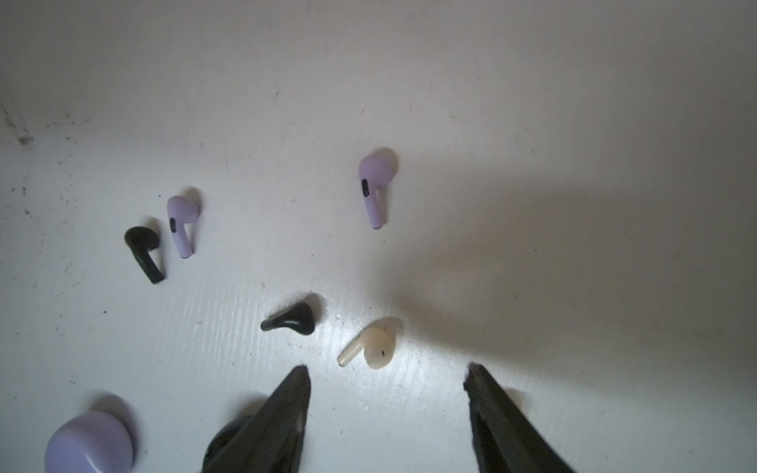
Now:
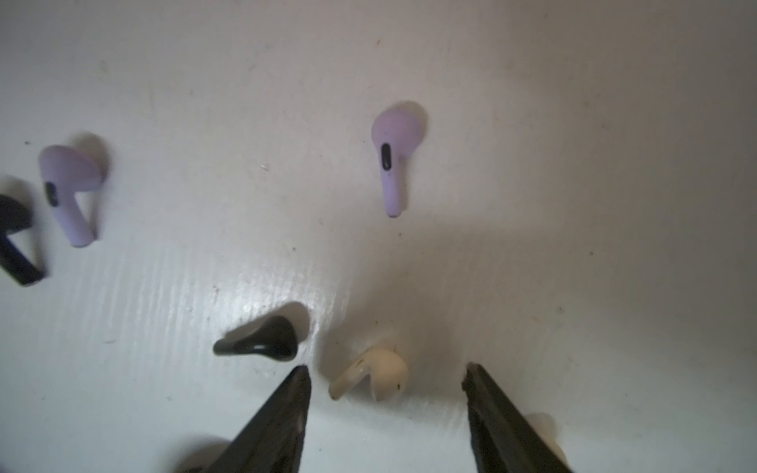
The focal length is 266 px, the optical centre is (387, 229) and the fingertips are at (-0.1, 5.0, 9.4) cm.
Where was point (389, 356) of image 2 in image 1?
[379, 333]
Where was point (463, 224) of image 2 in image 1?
[429, 231]
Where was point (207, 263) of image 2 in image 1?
[257, 267]
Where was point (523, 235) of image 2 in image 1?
[475, 238]
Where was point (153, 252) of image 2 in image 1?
[225, 260]
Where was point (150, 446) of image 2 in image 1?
[219, 399]
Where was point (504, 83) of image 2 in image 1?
[452, 128]
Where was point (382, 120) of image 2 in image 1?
[363, 163]
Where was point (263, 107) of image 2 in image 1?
[292, 161]
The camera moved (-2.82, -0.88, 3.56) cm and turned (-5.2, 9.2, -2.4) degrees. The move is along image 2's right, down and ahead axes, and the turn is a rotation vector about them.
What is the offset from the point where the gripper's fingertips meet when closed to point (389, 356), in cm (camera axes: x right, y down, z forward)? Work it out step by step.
Match in image 1: (379, 333)
Lens distortion: small
Without the rotation = (379, 333) rotated by (5.2, -9.2, 2.4) degrees = (333, 306)
Parallax in x = 333 - 389 = -56 px
Pixels from centre = 333 - 387 = -54 px
Depth = (focal length × move right - pixels from centre × move ahead) / parallax = (266 × (-2.82) - (-54) × 3.56) / (-56) = (-750.12 - (-192.24)) / (-56) = -557.88 / (-56) = 10.0 cm
Right of the camera ≈ 0.0 cm
Down from the camera ≈ 4.5 cm
Offset = (right, down, depth) - fingertips = (0.0, 4.5, 10.0) - (-0.1, 5.0, 9.4) = (0.1, -0.5, 0.6) cm
Between the fingers? maybe
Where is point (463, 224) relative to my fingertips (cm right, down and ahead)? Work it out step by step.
Match in image 1: (429, 231)
Lens distortion: small
Without the rotation = (429, 231) rotated by (5.2, -9.2, 2.4) degrees = (386, 208)
Parallax in x = 386 - 463 = -77 px
Pixels from centre = 386 - 387 = -1 px
Depth = (focal length × move right - pixels from centre × move ahead) / parallax = (266 × (-2.82) - (-1) × 3.56) / (-77) = (-750.12 - (-3.56)) / (-77) = -746.56 / (-77) = 9.7 cm
Right of the camera = (x - centre x) × depth / focal length = (463 - 387) × 9.7 / 266 = 2.8 cm
Down from the camera = (y - centre y) × depth / focal length = (224 - 229) × 9.7 / 266 = -0.2 cm
Offset = (right, down, depth) - fingertips = (2.8, -0.2, 9.7) - (-0.1, 5.0, 9.4) = (2.9, -5.2, 0.3) cm
Between the fingers? no
